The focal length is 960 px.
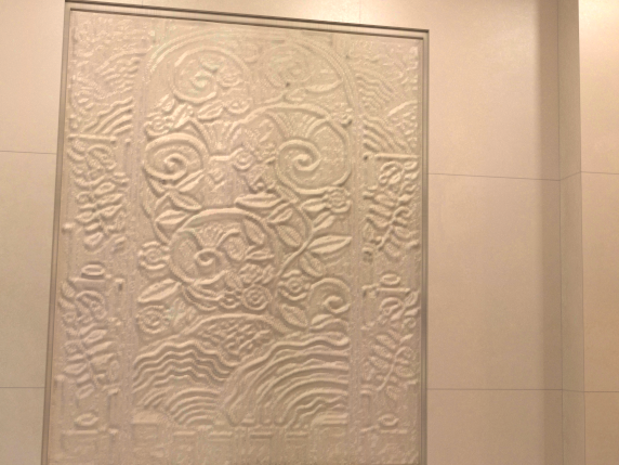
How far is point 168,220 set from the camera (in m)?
2.76

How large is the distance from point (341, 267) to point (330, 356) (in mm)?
261

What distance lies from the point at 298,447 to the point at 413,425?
35 cm

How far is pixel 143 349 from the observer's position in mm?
2710

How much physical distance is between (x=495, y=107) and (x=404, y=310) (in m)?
0.69

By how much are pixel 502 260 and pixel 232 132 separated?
2.93ft

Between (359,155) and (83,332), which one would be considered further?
(359,155)

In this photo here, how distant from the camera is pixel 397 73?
9.58 feet

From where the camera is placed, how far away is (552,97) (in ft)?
9.73

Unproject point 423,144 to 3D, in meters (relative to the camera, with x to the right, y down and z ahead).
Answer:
(0.35, -0.27, 2.90)

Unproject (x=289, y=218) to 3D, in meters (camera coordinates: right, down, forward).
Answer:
(-0.06, -0.04, 2.81)

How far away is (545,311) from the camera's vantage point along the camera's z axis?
113 inches

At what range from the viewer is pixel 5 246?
2.66m

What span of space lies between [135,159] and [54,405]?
2.34ft

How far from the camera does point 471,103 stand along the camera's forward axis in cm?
292

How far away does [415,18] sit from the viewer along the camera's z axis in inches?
115

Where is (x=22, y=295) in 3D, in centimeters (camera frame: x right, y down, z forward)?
(-78, 17, 265)

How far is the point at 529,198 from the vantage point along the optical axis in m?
2.91

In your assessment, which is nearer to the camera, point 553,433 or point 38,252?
point 38,252

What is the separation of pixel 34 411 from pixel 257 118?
1.02 m
